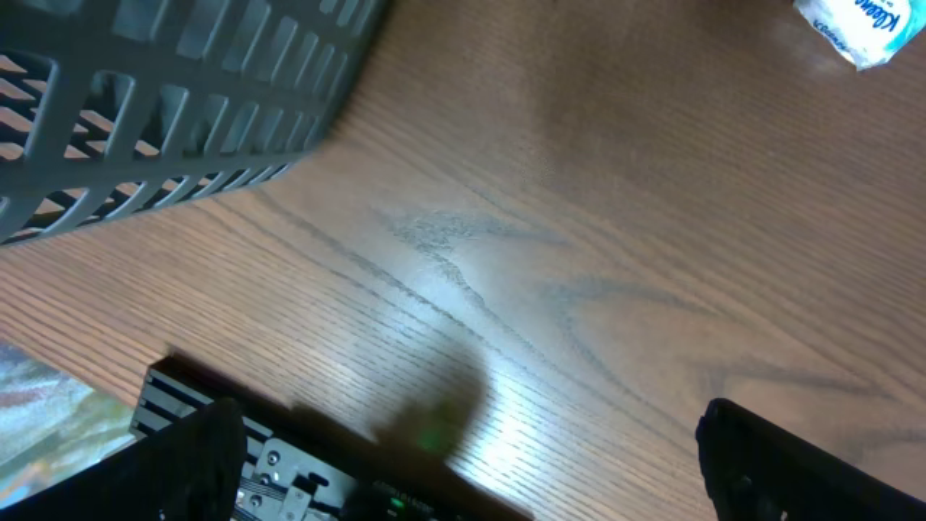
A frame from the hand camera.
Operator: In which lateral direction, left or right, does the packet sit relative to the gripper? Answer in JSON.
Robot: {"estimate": "right"}
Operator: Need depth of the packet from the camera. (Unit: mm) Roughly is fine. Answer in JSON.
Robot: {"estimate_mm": 232}
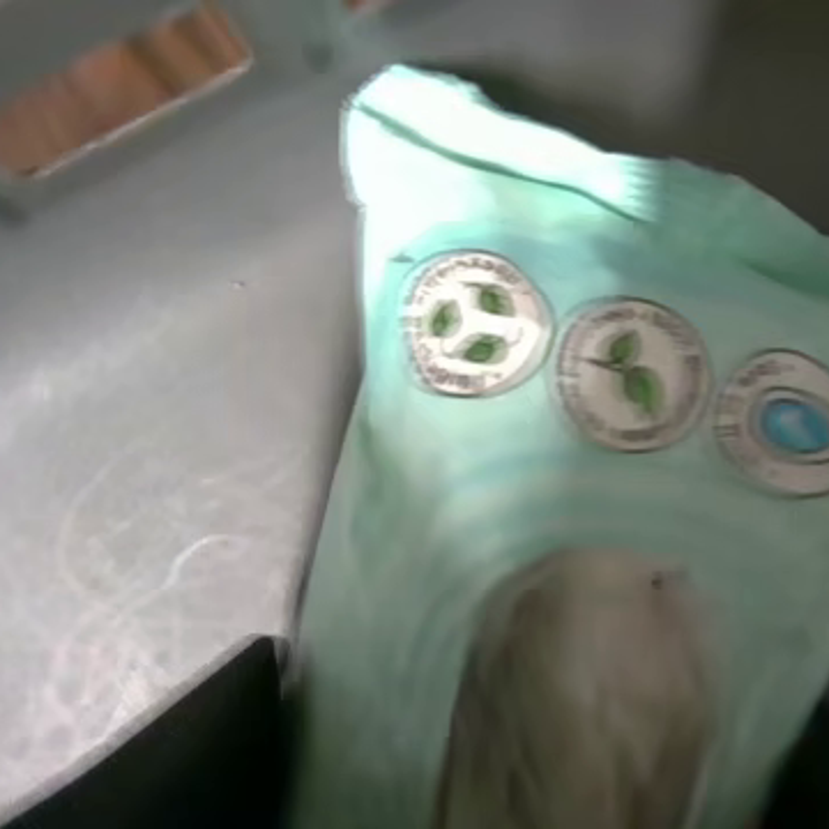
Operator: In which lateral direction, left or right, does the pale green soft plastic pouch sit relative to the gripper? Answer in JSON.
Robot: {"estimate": "right"}
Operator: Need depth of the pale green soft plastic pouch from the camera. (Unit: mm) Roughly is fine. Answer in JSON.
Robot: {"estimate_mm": 74}
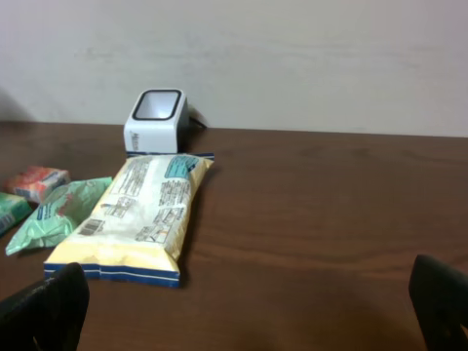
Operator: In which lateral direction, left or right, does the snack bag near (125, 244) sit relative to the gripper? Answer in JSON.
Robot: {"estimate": "left"}
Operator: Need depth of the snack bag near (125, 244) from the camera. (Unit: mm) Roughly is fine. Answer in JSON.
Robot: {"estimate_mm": 302}
